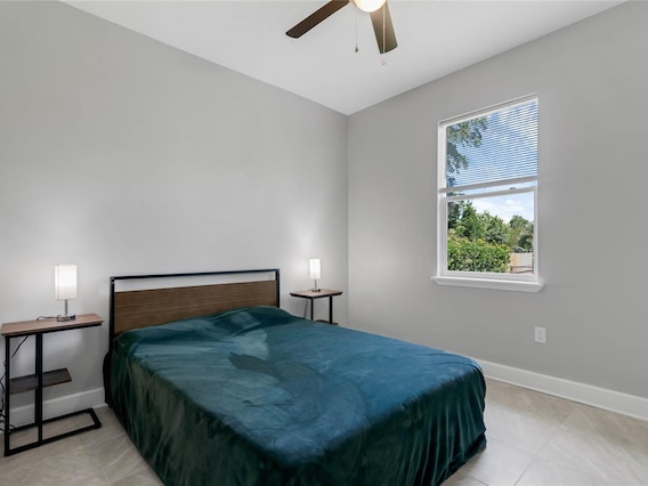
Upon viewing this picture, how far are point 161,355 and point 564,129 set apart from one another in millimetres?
3193

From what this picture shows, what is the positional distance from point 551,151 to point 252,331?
8.79 feet

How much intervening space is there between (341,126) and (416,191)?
135cm

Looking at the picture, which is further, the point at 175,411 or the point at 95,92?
the point at 95,92

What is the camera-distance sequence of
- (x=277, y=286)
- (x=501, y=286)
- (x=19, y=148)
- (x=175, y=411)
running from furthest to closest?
1. (x=277, y=286)
2. (x=501, y=286)
3. (x=19, y=148)
4. (x=175, y=411)

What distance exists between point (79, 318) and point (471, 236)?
3151 millimetres

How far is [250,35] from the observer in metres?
2.71

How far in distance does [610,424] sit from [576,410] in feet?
0.72

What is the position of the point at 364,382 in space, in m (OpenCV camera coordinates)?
(0.19, 0.67, 1.66)

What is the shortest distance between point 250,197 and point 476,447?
2.62 meters

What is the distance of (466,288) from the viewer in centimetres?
317

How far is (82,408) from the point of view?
238cm

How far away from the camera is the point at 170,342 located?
2319 mm

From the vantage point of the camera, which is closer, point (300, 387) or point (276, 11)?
point (300, 387)

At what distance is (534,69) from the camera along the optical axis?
2.77m

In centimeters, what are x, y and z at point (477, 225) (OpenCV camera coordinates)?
(141, -16, 320)

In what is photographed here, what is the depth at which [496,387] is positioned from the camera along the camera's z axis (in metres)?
2.81

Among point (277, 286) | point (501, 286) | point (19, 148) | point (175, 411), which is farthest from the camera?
point (277, 286)

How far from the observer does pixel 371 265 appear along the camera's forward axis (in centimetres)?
401

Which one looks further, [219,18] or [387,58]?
[387,58]

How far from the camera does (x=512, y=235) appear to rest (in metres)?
2.96

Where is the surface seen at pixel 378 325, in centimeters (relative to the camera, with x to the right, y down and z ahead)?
(61, 93, 392)

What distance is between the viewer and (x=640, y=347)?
2300 millimetres
